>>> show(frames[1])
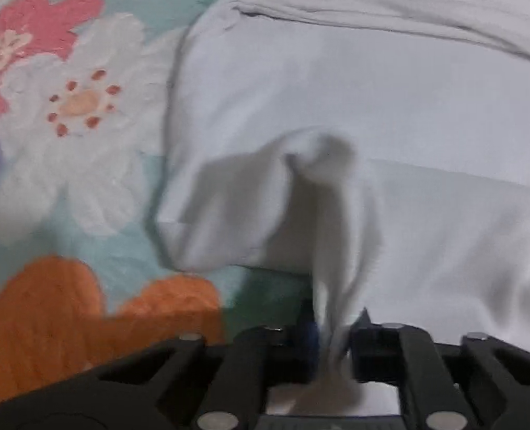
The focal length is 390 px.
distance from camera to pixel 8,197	18 cm
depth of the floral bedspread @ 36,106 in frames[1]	21 cm
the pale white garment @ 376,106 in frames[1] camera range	23 cm
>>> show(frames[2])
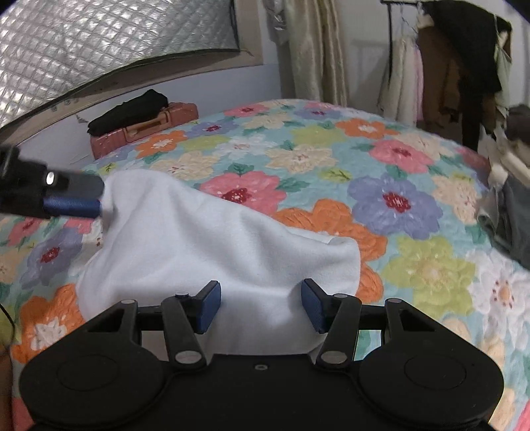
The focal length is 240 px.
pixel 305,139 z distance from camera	53 cm
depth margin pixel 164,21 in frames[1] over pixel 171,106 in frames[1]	4 cm
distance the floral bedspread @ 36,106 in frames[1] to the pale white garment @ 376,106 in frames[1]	22 cm
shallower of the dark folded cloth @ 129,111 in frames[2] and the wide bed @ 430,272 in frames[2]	the wide bed
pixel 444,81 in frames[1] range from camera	25 cm
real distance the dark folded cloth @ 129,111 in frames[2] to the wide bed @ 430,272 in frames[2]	94 cm
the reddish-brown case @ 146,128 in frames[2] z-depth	71 cm
